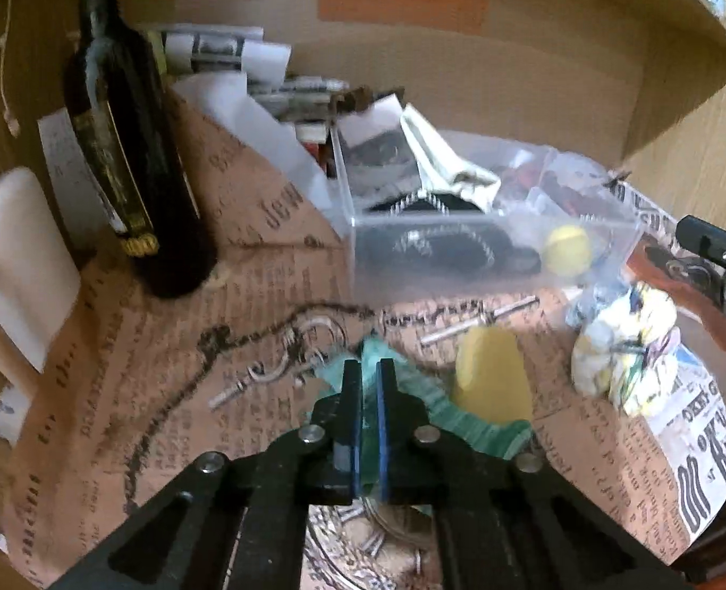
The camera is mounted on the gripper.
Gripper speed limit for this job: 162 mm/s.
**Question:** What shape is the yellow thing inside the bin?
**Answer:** Round, like a ball

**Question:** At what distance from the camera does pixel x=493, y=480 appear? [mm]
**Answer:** Roughly 64 mm.

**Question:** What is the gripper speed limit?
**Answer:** The gripper speed limit is 162 mm/s.

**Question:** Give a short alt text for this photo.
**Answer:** Gripper over cluttered, newsprint-patterned surface

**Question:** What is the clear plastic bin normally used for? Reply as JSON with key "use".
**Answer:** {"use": "storing and organizing small items"}

